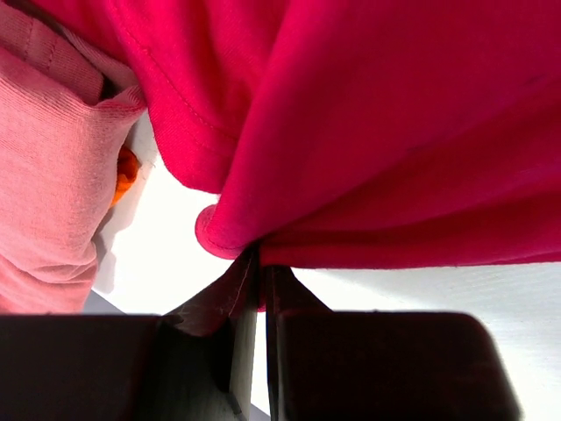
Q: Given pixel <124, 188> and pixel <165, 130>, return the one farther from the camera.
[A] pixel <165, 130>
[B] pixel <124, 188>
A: B
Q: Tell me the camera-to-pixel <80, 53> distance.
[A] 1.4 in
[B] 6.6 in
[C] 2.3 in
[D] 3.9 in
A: D
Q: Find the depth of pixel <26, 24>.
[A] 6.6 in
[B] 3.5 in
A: B
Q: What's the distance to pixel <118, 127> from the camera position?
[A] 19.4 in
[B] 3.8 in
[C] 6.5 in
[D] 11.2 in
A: B
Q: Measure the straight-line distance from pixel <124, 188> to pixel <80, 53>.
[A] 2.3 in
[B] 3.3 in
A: A
